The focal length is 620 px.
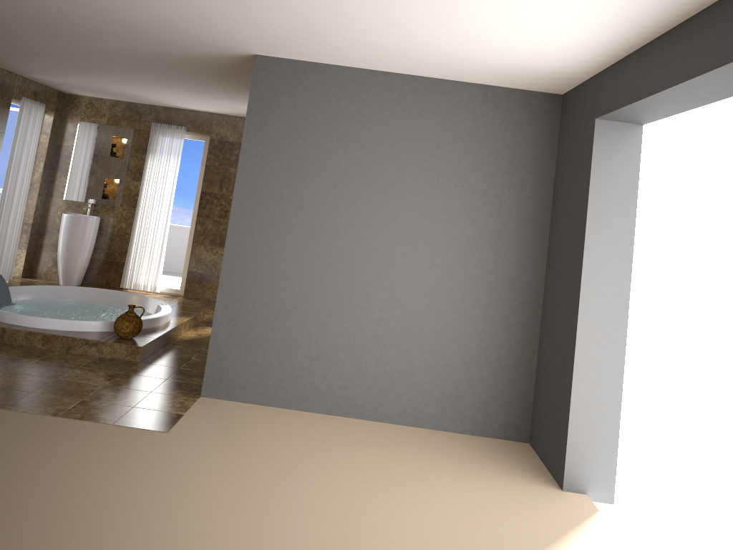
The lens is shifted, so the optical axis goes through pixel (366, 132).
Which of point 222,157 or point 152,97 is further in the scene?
point 222,157

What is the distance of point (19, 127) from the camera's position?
7.48 meters

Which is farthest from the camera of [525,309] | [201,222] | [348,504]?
[201,222]

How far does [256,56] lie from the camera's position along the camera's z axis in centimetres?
468

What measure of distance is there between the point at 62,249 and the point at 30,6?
464 cm

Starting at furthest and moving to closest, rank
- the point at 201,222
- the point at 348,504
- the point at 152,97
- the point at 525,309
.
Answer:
the point at 201,222, the point at 152,97, the point at 525,309, the point at 348,504

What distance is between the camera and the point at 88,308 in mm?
6374

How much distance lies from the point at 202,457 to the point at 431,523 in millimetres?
1275

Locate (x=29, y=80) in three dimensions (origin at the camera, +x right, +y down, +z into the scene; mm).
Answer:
(-4146, -641, 7616)

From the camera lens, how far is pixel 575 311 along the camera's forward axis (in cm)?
376

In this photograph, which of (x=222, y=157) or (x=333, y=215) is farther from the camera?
(x=222, y=157)

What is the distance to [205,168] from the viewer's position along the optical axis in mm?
8402

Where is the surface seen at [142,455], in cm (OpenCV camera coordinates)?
(-120, 172, 330)

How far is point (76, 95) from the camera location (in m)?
8.53

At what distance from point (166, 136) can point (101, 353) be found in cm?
391

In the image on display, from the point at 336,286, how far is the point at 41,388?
206cm

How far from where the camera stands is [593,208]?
3793 millimetres

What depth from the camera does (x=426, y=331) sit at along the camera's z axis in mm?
4422

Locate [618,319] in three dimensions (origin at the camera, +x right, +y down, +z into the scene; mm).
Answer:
(1512, 1116, 3707)

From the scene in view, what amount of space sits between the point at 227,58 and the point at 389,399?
9.33ft

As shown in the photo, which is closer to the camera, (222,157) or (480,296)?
(480,296)

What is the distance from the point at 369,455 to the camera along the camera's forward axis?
146 inches

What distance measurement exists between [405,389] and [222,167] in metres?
4.80
